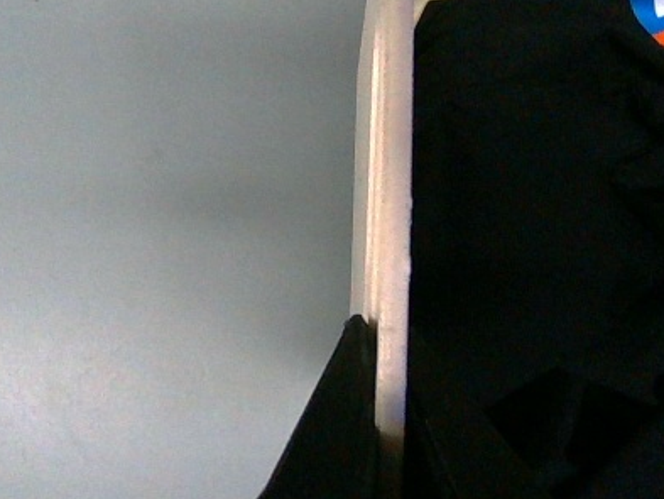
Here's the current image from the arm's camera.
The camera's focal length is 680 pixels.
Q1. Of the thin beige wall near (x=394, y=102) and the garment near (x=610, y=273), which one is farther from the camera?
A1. The garment

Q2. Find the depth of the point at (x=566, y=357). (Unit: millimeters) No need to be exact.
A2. 268 mm

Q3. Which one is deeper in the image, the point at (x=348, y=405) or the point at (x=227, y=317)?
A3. The point at (x=227, y=317)

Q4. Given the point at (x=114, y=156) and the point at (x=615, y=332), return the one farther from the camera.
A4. The point at (x=114, y=156)

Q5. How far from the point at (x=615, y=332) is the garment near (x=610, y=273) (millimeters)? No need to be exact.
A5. 23 mm

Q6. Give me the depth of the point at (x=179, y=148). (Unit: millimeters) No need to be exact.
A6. 354 mm

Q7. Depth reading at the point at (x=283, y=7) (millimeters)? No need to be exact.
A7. 362 mm

